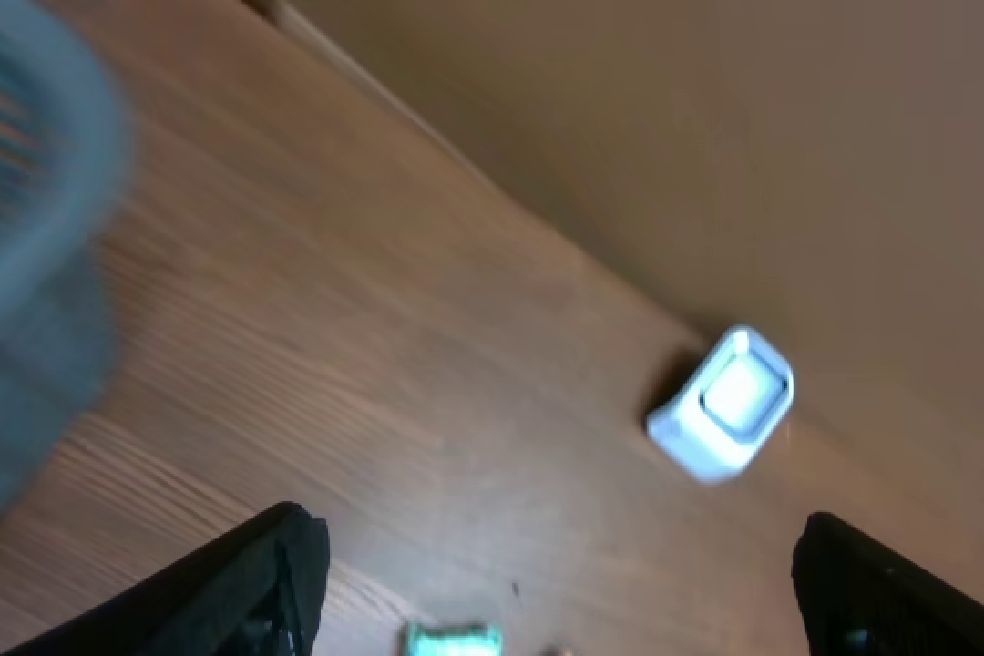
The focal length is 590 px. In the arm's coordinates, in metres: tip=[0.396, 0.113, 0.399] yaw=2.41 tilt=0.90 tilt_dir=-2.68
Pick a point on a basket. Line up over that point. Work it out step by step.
Basket: pixel (50, 128)
Going straight down, the gripper lands at: (323, 548)
Error right in the image ~ -0.136 m
Error up in the image ~ 0.140 m
Image right, in the arm's axes = (cos(yaw), sin(yaw)) = (cos(2.41), sin(2.41)) = (-0.744, 0.668)
Image up, in the arm's axes = (-sin(yaw), cos(yaw)) = (-0.668, -0.744)
Move = error right * image right + error up * image up = -0.136 * (-0.744, 0.668) + 0.140 * (-0.668, -0.744) = (0.008, -0.195) m
Target = tip + move = (0.396, 0.113) + (0.008, -0.195) = (0.404, -0.082) m
Length of the move = sqrt(0.008**2 + (-0.195)**2) = 0.195 m
Lined up before the move (within 0.02 m)? 0.195 >= 0.02, so no
